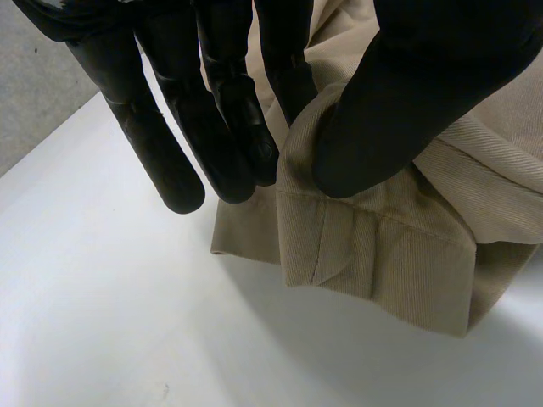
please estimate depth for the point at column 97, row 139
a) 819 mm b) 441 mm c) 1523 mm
b
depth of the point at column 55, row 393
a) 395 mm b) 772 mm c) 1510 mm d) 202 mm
d
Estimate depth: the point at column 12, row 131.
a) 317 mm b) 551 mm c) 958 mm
b
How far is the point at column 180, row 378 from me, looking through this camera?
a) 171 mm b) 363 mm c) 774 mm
a
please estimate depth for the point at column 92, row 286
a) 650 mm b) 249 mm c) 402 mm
b
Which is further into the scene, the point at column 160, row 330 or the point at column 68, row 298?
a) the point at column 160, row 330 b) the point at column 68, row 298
b
